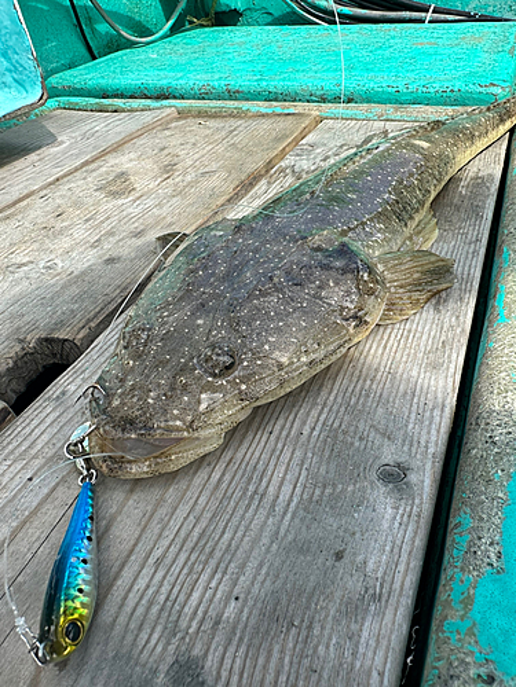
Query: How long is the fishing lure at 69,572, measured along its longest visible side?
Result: Around 0.085 meters, longest side.
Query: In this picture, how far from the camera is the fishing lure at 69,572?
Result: I'd say 0.271 meters.
